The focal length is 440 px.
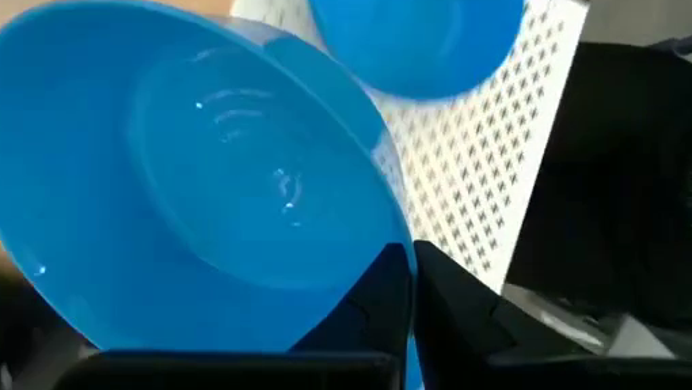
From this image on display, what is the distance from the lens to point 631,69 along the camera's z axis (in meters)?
0.57

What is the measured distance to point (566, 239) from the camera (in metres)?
0.71

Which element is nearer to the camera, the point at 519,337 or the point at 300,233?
the point at 519,337

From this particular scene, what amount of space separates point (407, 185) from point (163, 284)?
18.0 cm

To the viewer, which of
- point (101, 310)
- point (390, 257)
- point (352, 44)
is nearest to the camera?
point (390, 257)

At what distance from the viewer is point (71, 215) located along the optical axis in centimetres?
13.8

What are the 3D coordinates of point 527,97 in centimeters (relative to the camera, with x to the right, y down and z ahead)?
(13.4, -7.2, 31.9)

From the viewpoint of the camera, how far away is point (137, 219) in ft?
0.50

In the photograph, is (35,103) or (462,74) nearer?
(35,103)

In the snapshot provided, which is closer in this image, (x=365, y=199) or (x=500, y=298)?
(x=500, y=298)

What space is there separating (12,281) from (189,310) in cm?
30.4

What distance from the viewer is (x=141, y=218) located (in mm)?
154

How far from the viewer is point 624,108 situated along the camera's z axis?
1.888 ft

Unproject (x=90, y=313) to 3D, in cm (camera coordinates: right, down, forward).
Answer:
(-7.9, 3.6, 13.6)

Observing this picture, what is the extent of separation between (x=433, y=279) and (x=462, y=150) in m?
0.23

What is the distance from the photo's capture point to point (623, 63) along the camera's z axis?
1.871 ft

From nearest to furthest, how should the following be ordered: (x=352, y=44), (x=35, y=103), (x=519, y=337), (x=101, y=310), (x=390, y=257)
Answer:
1. (x=519, y=337)
2. (x=390, y=257)
3. (x=35, y=103)
4. (x=101, y=310)
5. (x=352, y=44)

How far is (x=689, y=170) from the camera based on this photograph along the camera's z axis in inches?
22.40

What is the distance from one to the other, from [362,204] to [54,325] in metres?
0.33

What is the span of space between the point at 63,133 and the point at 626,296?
0.83m

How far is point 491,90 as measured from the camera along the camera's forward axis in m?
0.31

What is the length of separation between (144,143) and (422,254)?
103 mm

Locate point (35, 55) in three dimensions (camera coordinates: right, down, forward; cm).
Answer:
(-7.5, -3.4, 10.6)
